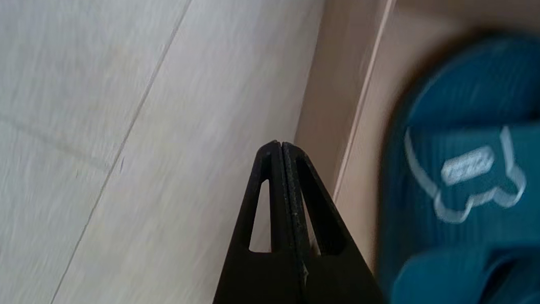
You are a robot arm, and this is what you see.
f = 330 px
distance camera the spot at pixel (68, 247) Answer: 343 mm
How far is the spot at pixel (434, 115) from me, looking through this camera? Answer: 256 mm
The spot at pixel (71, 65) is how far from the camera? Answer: 290 mm
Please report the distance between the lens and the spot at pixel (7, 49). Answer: 279 mm
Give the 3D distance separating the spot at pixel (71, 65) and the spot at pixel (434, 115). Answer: 306 mm
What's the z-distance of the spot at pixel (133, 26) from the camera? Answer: 288 mm
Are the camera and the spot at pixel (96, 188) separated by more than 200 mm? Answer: yes
